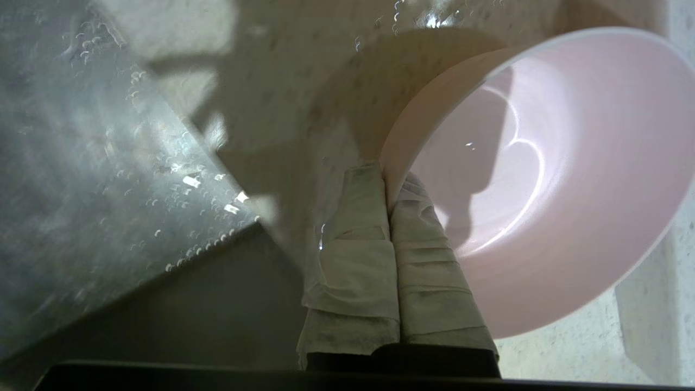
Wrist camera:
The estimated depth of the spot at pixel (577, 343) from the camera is 23 cm.
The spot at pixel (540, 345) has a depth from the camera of 23 cm.
